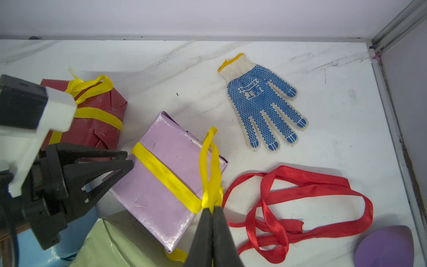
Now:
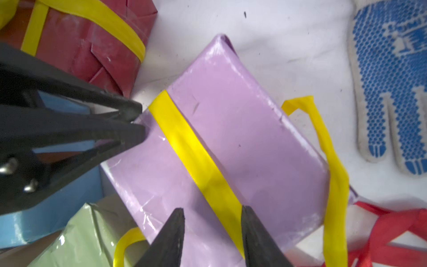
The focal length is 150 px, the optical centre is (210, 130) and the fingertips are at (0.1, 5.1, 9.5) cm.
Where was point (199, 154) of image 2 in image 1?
[159, 166]
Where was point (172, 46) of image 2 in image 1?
[139, 118]
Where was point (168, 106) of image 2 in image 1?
[141, 148]
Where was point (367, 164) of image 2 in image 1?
[254, 152]
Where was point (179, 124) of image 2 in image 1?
[148, 155]
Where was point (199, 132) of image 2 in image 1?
[158, 156]
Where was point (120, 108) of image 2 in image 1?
[116, 156]
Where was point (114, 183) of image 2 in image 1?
[116, 196]
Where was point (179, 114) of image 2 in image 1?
[147, 151]
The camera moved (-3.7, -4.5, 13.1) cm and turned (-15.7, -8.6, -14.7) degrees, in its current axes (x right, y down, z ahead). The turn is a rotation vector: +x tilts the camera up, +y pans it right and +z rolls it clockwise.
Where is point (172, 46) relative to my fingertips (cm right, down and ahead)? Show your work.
Match in image 1: (139, 118)
Lens distortion: small, but non-square pixels can throw off triangulation
Depth ~ 19.9 cm
Right of the camera ~ -5.1 cm
Down from the camera ~ -10.3 cm
From the fingertips = (right, down, depth) - fingertips = (-5.1, -10.3, 19.9) - (0.1, 5.1, 9.5) = (-5.2, -15.4, 10.4) cm
Would closing now pinch that exact spot? no
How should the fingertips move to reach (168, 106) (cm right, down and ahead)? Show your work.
Match in image 1: (141, 148)
Lens distortion: small, but non-square pixels can throw off triangulation
Depth ~ 11.1 cm
Right of the camera ~ -3.2 cm
Down from the camera ~ -1.6 cm
From the fingertips = (right, down, depth) - fingertips = (-3.2, -1.6, 11.1) - (0.1, 5.1, 9.5) = (-3.3, -6.7, 1.6) cm
Would closing now pinch that exact spot? no
